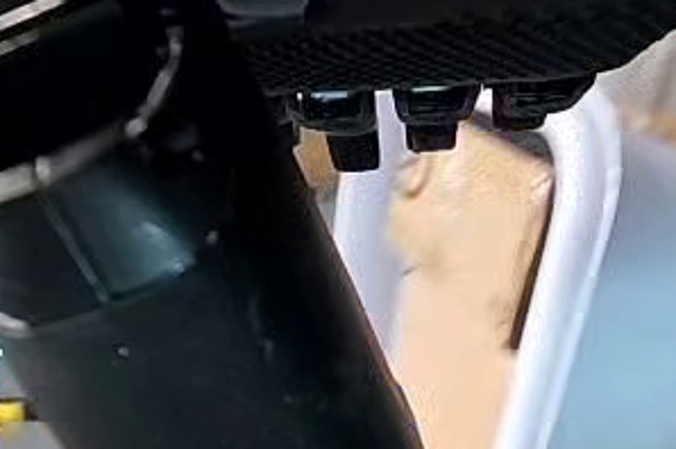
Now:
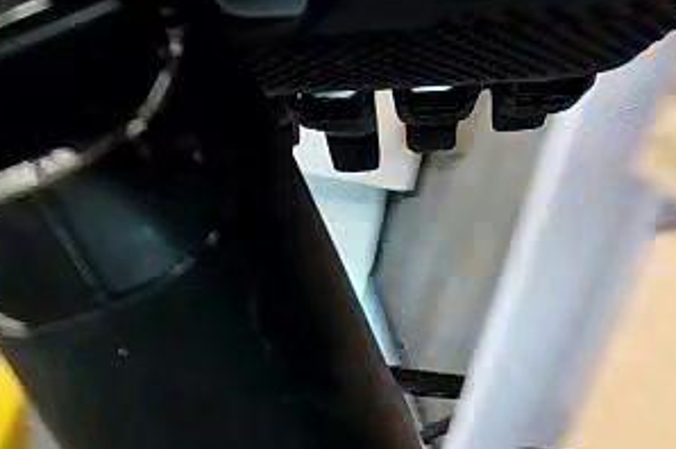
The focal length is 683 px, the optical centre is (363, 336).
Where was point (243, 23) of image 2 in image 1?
on the gripper
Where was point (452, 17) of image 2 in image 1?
on the gripper
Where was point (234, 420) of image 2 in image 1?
on the gripper
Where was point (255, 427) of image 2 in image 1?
on the gripper
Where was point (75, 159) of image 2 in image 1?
on the gripper
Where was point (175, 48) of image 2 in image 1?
on the gripper
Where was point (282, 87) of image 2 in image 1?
on the gripper
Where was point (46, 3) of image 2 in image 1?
on the gripper
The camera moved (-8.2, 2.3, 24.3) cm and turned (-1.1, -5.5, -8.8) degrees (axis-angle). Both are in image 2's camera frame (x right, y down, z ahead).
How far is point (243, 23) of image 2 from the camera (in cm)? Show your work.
Same point in image 1: it moves with the camera, so can't triangulate
Depth by eye ≈ 6.2 cm
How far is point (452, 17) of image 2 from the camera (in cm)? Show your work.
Same point in image 1: it moves with the camera, so can't triangulate
Depth by eye ≈ 6.2 cm
